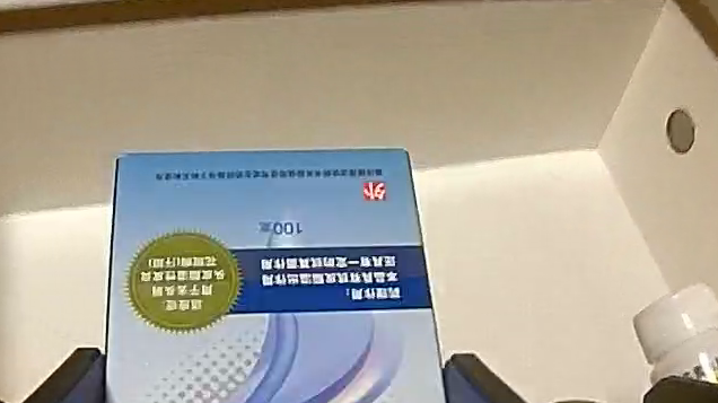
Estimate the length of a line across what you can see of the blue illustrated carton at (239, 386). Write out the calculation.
Physical span ≈ 5.5 cm
Edge pixels: (106, 386), (441, 386)
Span in the image = 441 − 106 = 335 px
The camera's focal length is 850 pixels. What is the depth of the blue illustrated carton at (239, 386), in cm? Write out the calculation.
Depth = focal length × physical span / span in the image = 850 × 5.5 / 335 = 14.0 cm
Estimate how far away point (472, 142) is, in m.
0.397
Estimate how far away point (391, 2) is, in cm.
32.0
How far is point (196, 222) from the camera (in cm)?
15.2
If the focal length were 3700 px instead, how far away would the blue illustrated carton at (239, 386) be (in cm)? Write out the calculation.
Depth = focal length × physical span / span in the image = 3700 × 5.5 / 335 = 60.7 cm
